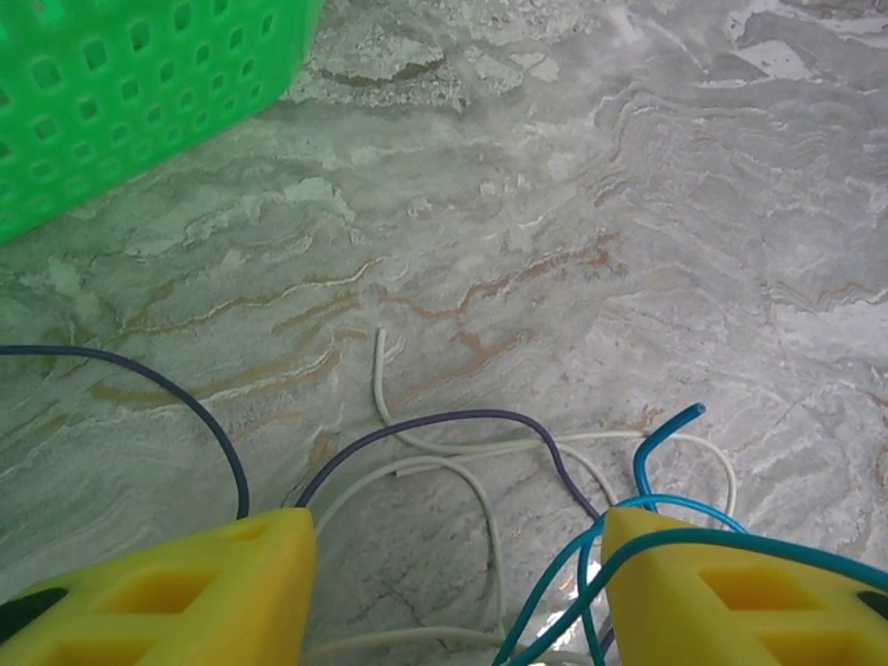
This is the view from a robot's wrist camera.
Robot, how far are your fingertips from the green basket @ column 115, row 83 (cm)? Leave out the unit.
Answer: 9.4
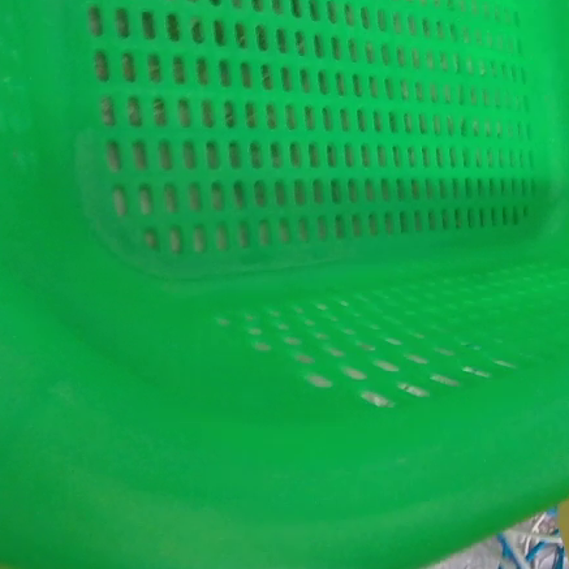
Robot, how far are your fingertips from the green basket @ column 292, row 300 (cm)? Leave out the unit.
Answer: 6.6
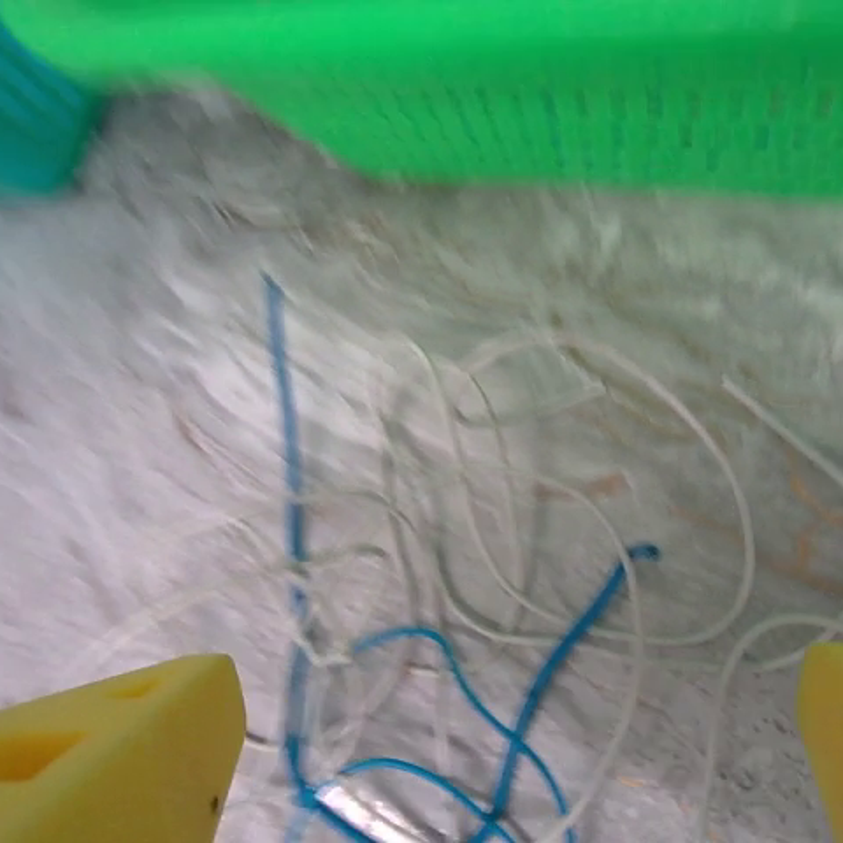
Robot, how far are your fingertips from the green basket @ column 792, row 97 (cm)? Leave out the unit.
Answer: 10.3
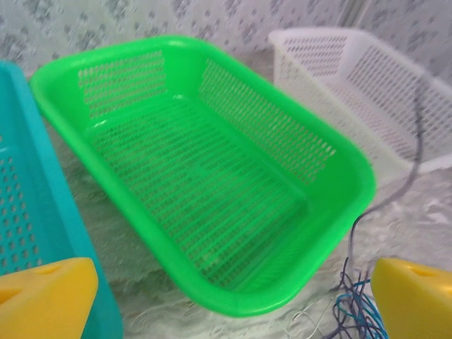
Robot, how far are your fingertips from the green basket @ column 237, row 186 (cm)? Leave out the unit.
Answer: 29.0
